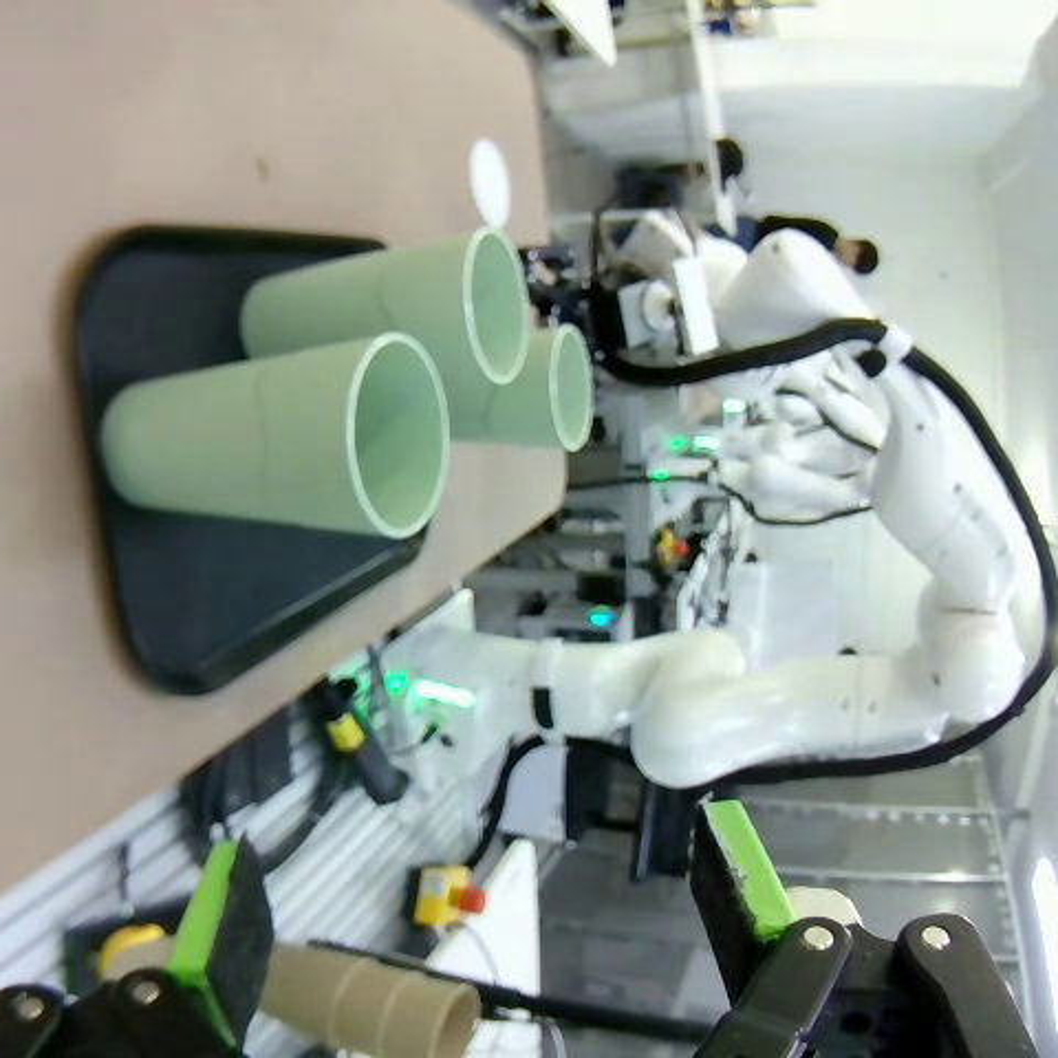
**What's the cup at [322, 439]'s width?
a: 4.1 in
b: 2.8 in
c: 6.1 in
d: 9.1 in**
b

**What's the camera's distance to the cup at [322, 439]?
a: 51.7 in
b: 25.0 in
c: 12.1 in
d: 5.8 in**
c

